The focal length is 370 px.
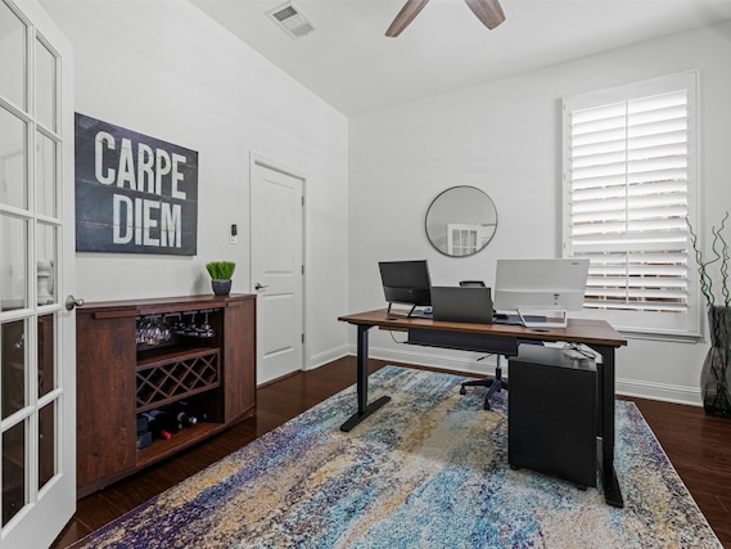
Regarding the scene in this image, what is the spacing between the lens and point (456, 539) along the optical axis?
1502 mm

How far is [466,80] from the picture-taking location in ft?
12.5

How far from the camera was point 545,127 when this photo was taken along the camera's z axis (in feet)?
11.8

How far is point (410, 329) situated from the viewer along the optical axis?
7.74 feet

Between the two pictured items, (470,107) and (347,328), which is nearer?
(470,107)

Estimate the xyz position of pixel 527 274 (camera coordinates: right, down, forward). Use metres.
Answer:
(0.97, 0.00, 2.26)

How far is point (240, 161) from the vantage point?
3.17 m

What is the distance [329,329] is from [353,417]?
1835mm

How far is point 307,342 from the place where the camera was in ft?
13.0

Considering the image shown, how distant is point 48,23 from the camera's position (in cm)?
146

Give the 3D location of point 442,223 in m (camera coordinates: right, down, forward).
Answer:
(0.84, -0.56, 4.07)

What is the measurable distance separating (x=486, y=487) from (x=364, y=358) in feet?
3.66

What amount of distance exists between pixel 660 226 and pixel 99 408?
4.14 m

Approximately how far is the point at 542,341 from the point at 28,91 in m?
2.60

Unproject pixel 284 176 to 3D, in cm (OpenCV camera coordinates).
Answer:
(-83, -99, 371)

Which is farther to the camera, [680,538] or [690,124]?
[690,124]

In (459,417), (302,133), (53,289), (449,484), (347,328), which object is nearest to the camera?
(53,289)

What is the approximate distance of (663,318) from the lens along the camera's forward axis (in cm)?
319

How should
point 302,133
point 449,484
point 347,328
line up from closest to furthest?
1. point 449,484
2. point 302,133
3. point 347,328

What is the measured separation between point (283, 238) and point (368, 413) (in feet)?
6.29

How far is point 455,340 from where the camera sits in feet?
7.41

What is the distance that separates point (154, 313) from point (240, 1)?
2316mm

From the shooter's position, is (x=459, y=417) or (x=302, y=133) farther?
(x=302, y=133)
